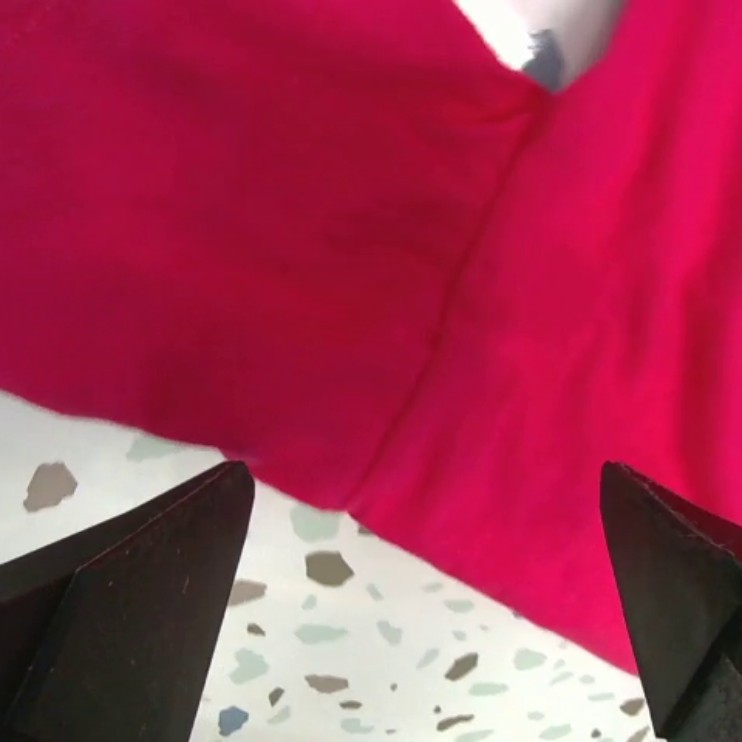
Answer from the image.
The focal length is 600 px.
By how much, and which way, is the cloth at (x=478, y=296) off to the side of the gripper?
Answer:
1.5 centimeters right.
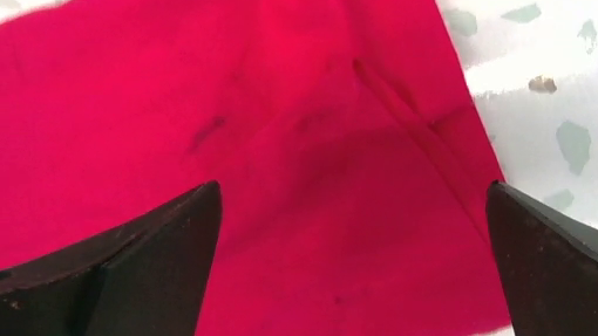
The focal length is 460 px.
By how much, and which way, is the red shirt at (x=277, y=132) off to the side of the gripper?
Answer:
3.3 centimeters left.
